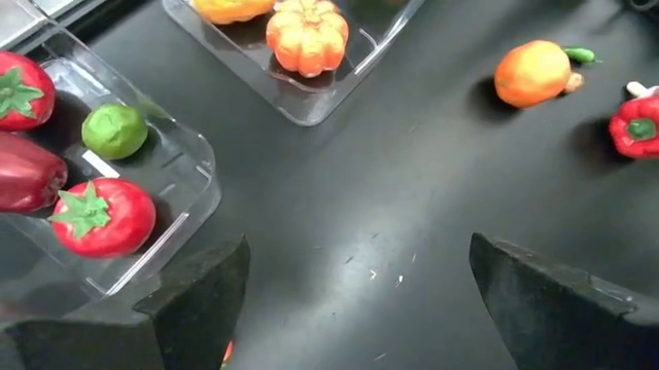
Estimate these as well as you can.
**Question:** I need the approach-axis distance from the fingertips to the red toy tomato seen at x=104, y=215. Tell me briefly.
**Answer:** Around 13.5cm forward.

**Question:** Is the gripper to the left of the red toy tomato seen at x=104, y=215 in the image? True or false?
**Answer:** false

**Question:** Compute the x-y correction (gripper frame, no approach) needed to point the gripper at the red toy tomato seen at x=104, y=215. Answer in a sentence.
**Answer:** Move the gripper 18.7cm left and 5.1cm down.

